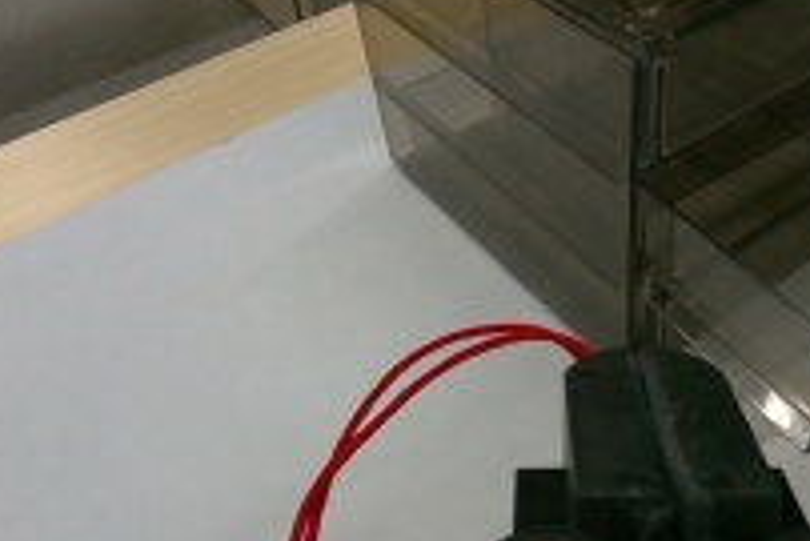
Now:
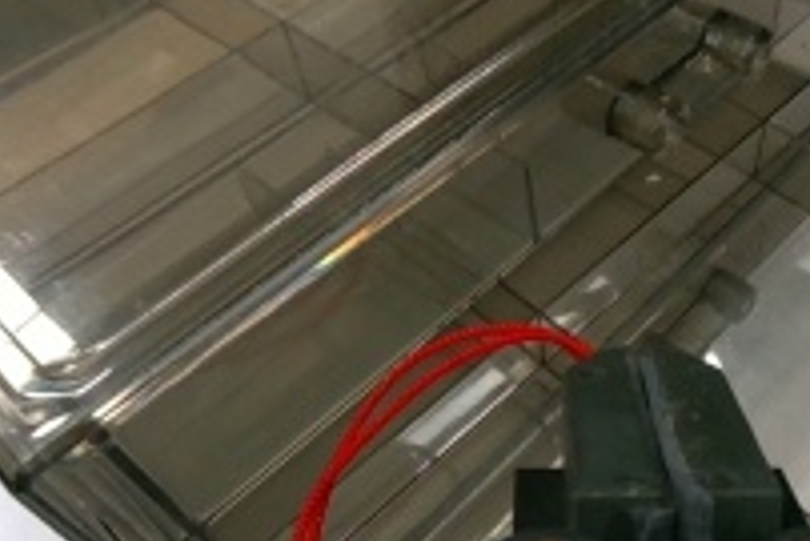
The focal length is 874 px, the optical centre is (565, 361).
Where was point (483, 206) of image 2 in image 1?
out of view
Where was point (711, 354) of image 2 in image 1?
out of view
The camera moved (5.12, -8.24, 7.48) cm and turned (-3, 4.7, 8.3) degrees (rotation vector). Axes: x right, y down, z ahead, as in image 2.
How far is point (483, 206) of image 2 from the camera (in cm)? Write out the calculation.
Match in image 1: out of view, so can't triangulate
Depth by eye ≈ 13.7 cm
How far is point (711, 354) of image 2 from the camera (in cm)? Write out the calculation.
Match in image 1: out of view, so can't triangulate
Depth by eye ≈ 23.1 cm
